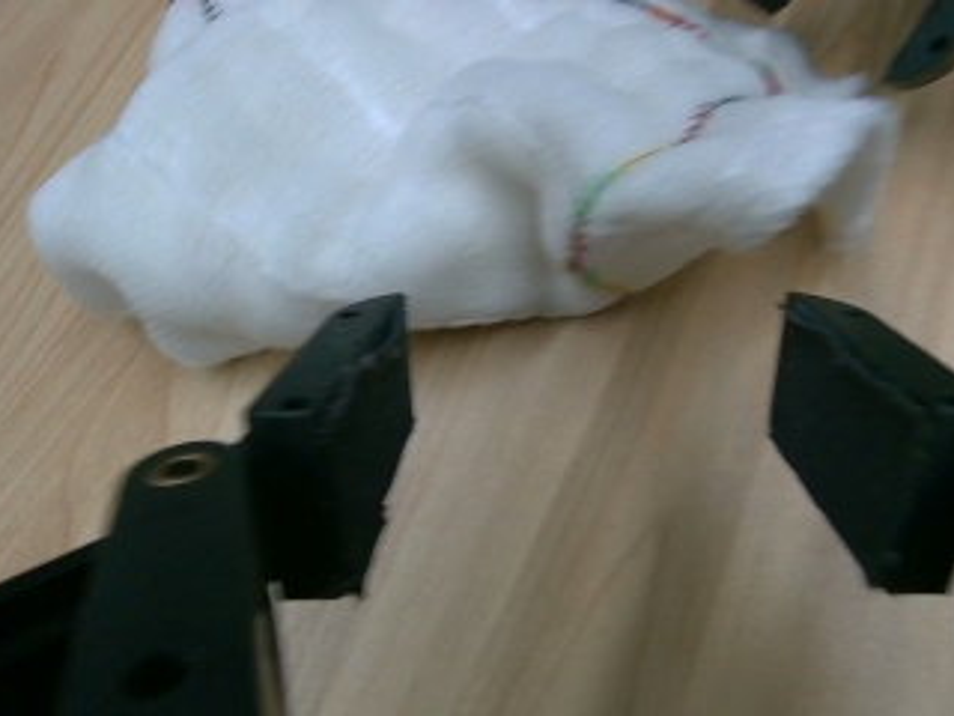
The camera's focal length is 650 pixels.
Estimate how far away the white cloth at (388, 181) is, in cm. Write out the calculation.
Physical span ~ 18.6 cm
Opposite edges: (52, 181), (877, 181)
Span in the image = 877 - 52 = 825 px
Depth = focal length * physical span / span in the image = 650 * 18.6 / 825 = 14.7 cm
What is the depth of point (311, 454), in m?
0.072
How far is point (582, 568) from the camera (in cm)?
13.1
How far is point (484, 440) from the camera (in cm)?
14.4
